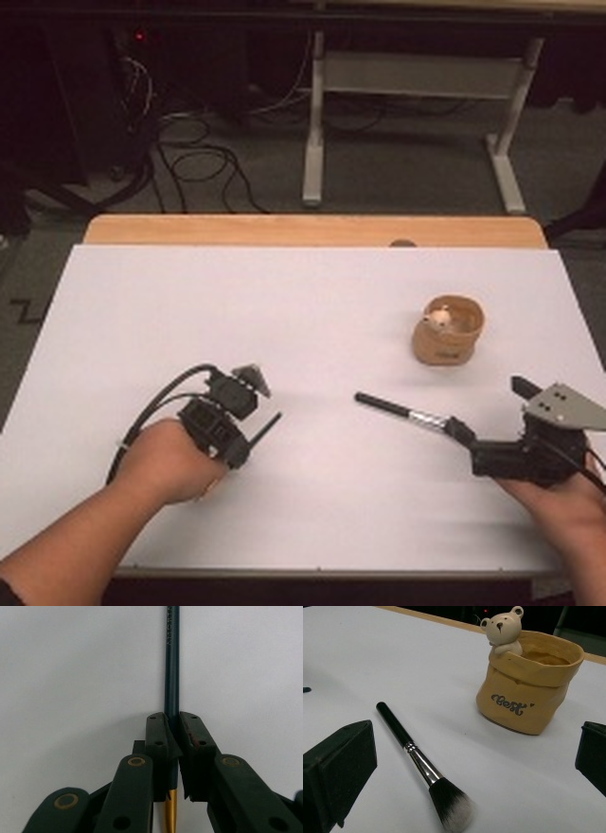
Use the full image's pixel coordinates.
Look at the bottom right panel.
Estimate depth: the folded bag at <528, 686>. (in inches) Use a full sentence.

The folded bag at <528, 686> sits 6.6 in from the camera.

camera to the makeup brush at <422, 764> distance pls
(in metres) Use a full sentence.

From the viewpoint of this photo, the makeup brush at <422, 764> is 0.163 m away.

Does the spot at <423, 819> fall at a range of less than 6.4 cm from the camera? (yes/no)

no

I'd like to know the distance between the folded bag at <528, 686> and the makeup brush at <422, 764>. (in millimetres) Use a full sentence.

distance from the folded bag at <528, 686> to the makeup brush at <422, 764> is roughly 107 mm

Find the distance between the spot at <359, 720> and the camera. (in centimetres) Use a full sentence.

The camera is separated from the spot at <359, 720> by 21.5 cm.

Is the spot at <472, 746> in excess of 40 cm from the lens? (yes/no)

no

